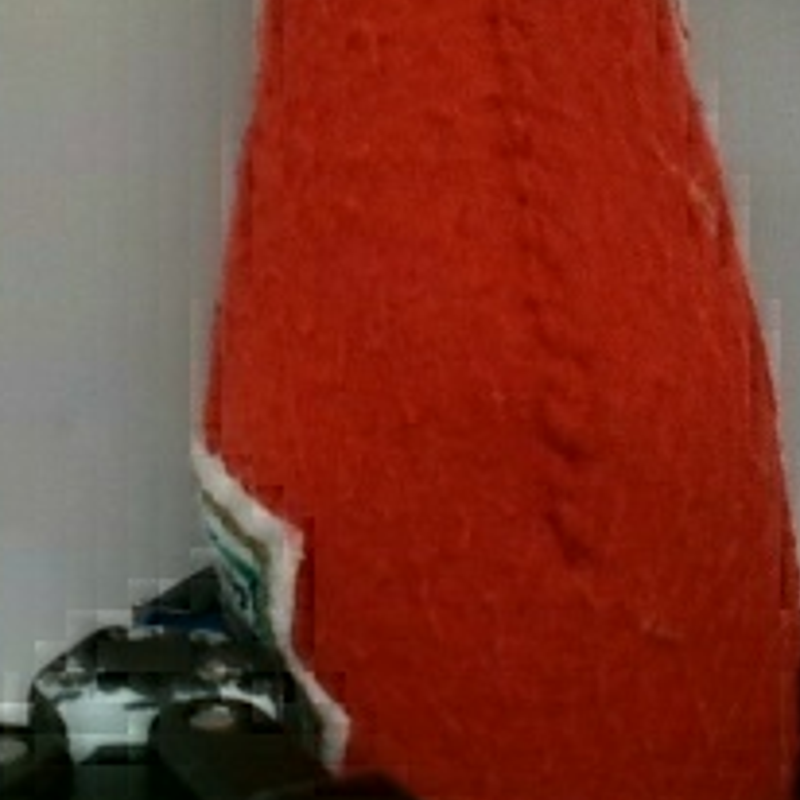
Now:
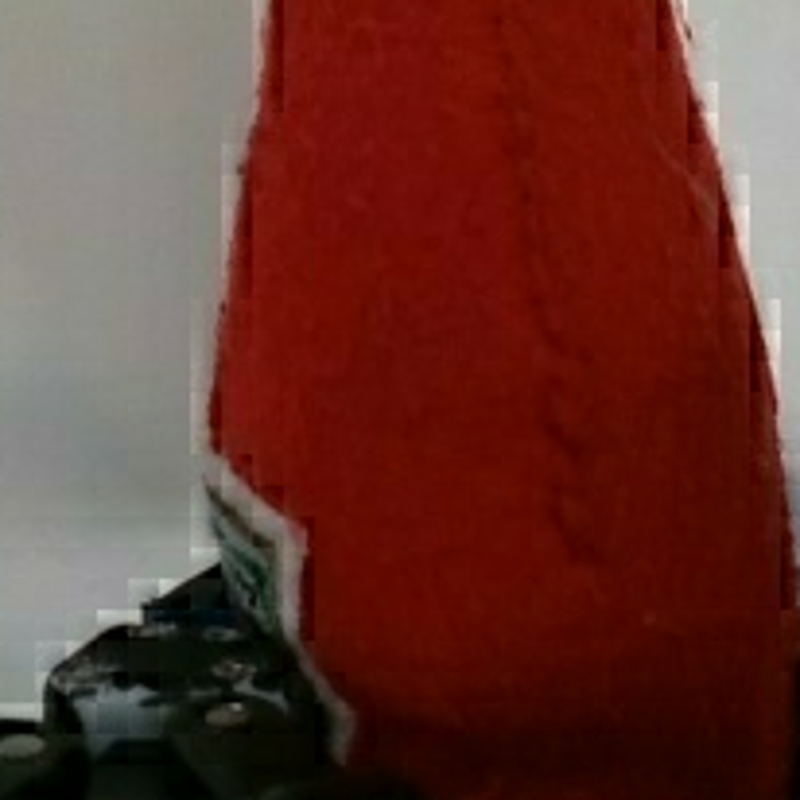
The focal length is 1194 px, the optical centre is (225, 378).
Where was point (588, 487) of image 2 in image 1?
moved
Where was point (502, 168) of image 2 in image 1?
moved
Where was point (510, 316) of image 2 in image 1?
moved
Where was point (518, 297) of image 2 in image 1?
moved
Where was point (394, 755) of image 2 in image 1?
moved
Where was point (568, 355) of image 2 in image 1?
moved
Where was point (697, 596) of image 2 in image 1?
moved
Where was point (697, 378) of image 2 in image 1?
moved
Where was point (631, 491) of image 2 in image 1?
moved
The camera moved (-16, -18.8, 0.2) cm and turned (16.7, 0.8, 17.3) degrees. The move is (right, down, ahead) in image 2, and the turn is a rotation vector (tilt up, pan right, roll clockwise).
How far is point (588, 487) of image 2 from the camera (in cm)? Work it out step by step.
In image 1: it moved, so can't triangulate
Depth by eye ~ 13.1 cm
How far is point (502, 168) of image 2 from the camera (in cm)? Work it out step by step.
In image 1: it moved, so can't triangulate
Depth by eye ~ 13.6 cm
